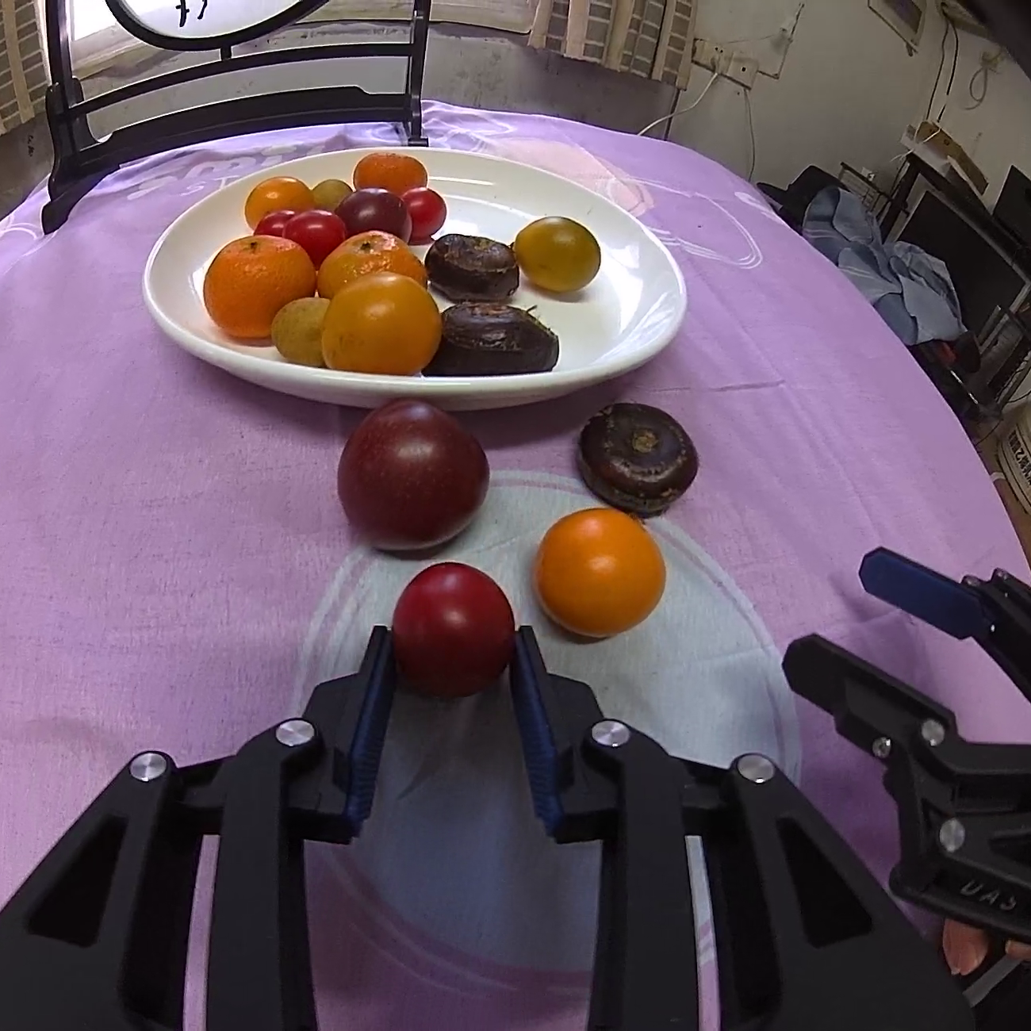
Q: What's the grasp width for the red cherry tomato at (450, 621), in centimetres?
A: 2.8 centimetres
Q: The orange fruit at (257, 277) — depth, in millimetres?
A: 150 millimetres
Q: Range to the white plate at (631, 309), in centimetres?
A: 20.5 centimetres
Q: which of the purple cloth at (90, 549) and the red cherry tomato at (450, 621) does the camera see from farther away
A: the purple cloth
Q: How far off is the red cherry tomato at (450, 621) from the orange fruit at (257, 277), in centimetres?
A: 13.8 centimetres
